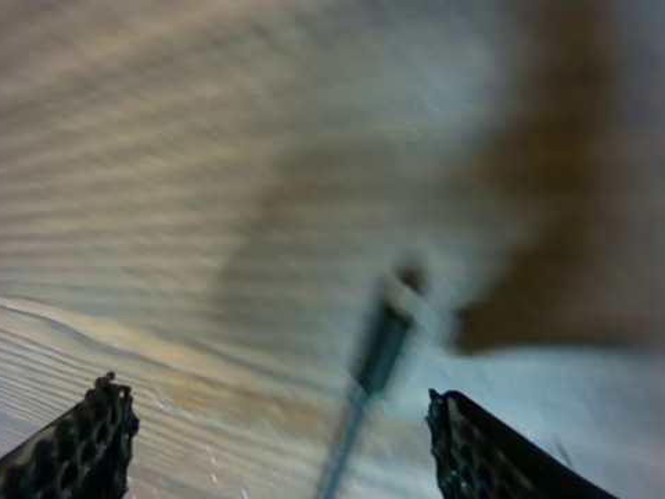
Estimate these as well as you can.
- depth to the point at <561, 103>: 8.3 centimetres.
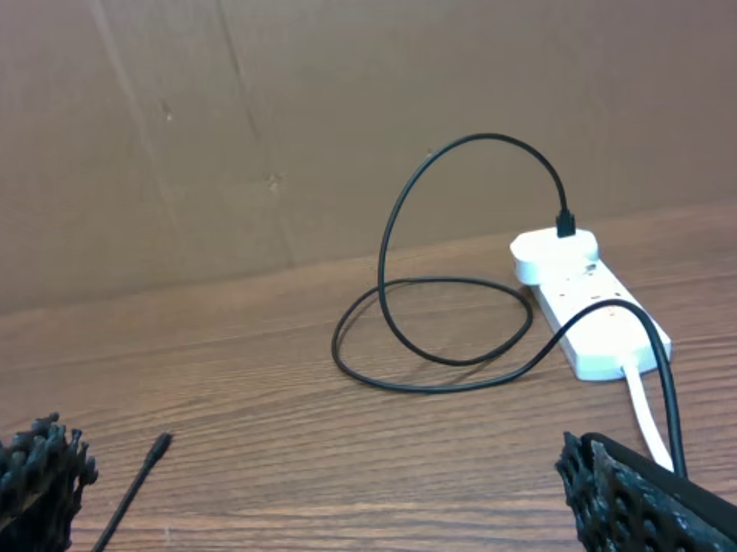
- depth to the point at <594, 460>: 9.0 centimetres.
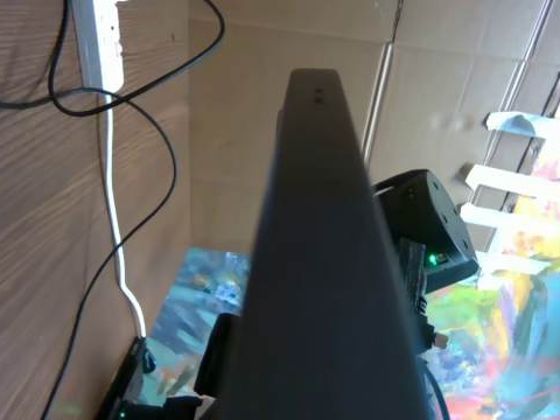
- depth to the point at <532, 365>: 130.6 centimetres.
